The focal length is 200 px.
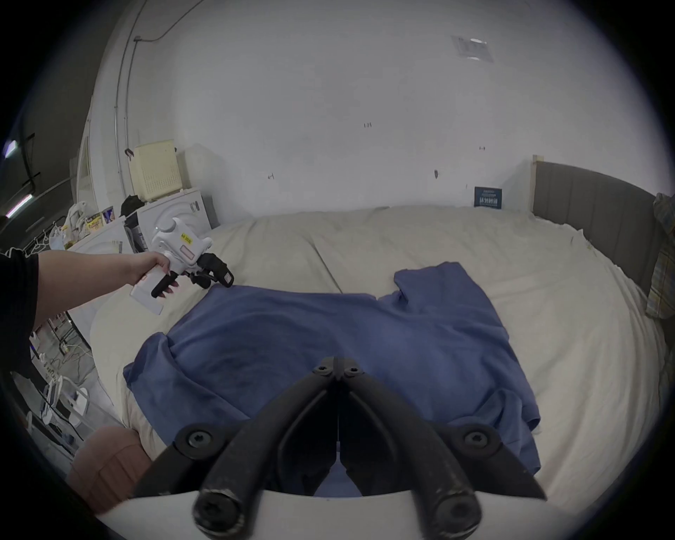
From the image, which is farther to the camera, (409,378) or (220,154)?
(220,154)

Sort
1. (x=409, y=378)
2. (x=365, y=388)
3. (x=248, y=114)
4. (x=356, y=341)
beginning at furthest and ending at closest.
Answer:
1. (x=248, y=114)
2. (x=356, y=341)
3. (x=409, y=378)
4. (x=365, y=388)

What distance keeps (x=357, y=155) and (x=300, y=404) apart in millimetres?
1129

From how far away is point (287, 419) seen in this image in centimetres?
5.5

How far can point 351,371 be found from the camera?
3.62 inches

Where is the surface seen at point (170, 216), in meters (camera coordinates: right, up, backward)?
(-1.091, 0.350, -0.978)

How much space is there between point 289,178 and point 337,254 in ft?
2.79

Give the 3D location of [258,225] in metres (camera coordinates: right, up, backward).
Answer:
(-0.418, 0.239, -0.989)

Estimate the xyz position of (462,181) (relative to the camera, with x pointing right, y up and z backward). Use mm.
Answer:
(666, 471, -865)

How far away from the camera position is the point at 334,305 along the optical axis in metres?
0.34

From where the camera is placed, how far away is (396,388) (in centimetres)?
19.7

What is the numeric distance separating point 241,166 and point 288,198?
0.44 meters

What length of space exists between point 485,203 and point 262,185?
1376 millimetres

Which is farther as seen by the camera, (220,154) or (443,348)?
(220,154)

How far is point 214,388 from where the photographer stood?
0.21 meters

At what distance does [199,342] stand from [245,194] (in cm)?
125.6

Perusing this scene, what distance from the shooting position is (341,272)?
445 millimetres

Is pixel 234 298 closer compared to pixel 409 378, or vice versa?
pixel 409 378

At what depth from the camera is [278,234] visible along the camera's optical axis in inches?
30.18

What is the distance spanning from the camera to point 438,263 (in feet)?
1.39

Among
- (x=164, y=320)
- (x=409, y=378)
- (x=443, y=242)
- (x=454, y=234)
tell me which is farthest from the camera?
(x=454, y=234)

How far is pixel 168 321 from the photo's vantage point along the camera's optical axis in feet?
1.18

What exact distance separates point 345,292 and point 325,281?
0.06 metres
